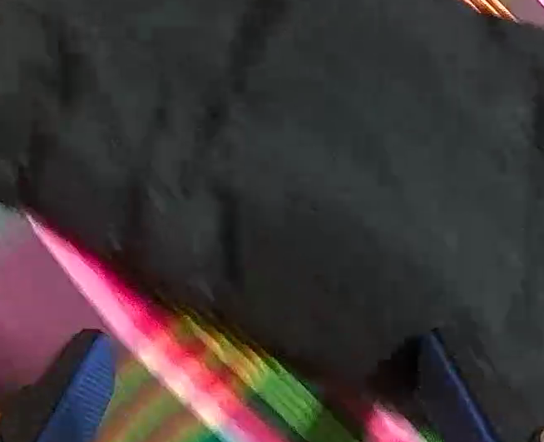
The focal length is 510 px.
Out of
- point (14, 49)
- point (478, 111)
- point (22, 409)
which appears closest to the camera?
point (22, 409)

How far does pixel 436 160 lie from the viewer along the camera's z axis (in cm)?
12.1

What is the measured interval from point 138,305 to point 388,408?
0.069 meters

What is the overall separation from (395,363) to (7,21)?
12.4 cm

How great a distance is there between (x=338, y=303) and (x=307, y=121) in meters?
0.042

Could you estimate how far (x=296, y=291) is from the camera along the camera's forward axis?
0.369ft

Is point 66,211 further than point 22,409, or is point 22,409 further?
point 66,211

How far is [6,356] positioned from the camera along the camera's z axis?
4.07 inches

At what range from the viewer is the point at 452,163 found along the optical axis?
12.2cm

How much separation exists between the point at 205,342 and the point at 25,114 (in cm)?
6.8

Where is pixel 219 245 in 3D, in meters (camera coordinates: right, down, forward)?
(-0.012, 0.006, 0.112)

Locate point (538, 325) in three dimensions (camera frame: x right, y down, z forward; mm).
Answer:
(68, 27, 116)

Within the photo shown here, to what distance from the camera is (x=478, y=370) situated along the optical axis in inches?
3.54

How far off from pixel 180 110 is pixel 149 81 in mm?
11

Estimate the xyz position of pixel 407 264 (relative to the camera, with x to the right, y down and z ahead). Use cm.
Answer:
(3.0, 1.0, 11.1)

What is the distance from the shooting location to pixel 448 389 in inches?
3.63

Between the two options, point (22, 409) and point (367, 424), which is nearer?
point (22, 409)

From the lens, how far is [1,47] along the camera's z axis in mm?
104

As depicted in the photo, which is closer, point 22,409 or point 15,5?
point 22,409

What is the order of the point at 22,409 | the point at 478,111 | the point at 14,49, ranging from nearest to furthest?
the point at 22,409, the point at 14,49, the point at 478,111

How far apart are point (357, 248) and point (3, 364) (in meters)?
0.085

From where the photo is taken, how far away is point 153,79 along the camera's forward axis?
0.116 meters

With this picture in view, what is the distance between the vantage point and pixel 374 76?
126 millimetres
